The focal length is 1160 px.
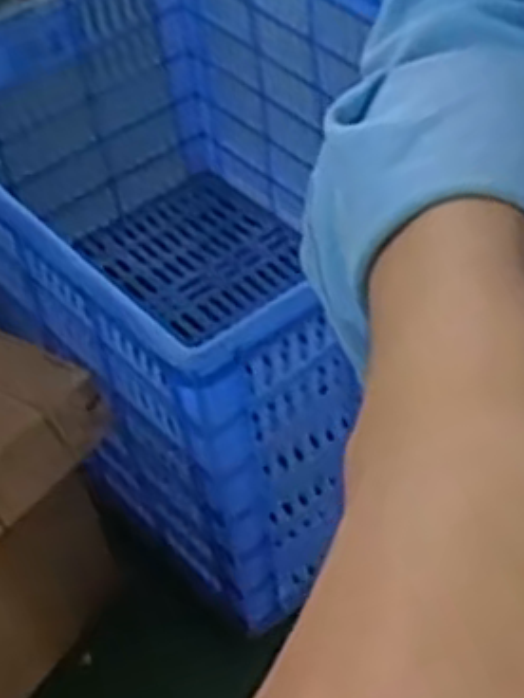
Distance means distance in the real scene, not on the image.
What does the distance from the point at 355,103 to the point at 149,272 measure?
119.6 centimetres

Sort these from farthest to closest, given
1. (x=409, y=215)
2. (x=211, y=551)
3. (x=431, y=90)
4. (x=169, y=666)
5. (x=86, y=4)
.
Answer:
(x=86, y=4) → (x=169, y=666) → (x=211, y=551) → (x=431, y=90) → (x=409, y=215)

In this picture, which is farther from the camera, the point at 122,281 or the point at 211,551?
the point at 122,281

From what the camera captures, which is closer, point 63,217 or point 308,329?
point 308,329

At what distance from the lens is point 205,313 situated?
144.5 centimetres

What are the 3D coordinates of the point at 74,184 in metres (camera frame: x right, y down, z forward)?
(-0.229, -0.199, 1.484)

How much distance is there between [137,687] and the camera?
3.974 ft

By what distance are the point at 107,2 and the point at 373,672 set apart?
131.6 cm

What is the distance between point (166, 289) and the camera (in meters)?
1.482

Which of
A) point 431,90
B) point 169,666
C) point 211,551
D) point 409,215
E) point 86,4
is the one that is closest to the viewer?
point 409,215

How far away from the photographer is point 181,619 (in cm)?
124.9

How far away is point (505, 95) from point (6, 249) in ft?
2.425

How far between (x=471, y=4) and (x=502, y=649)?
0.210 meters

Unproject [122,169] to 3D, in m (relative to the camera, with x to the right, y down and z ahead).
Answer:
(-0.174, -0.224, 1.518)

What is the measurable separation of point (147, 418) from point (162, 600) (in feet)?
1.097

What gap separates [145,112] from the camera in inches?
59.36

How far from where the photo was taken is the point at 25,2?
1.300 m

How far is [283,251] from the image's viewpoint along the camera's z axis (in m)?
1.541

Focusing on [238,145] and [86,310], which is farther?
[238,145]

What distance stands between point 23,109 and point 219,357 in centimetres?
62.6

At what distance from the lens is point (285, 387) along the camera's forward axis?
3.052 ft

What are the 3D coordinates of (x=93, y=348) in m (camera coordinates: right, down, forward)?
(-0.137, 0.001, 0.974)

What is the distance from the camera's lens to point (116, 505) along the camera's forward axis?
1.192 metres
